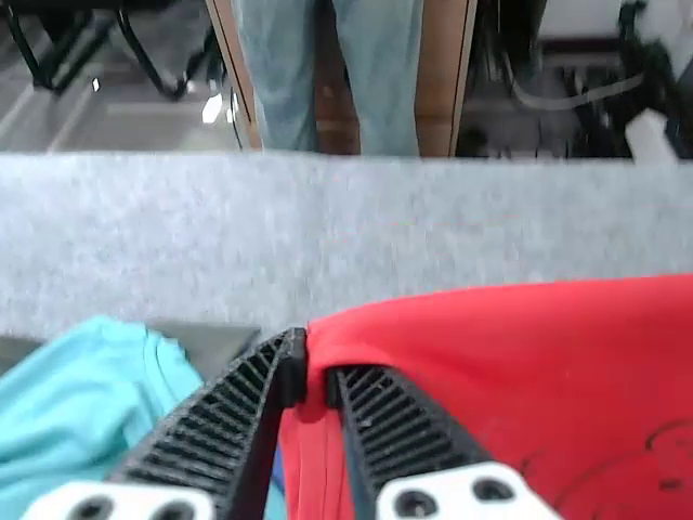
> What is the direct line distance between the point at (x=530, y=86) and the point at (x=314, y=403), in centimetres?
~162.4 centimetres
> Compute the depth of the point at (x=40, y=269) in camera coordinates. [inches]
~14.9 inches
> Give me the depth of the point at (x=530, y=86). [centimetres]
~152.4 centimetres
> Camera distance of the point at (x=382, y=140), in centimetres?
~105.4 centimetres
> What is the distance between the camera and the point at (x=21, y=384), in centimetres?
~28.6 centimetres
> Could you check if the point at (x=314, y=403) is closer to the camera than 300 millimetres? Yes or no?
Yes
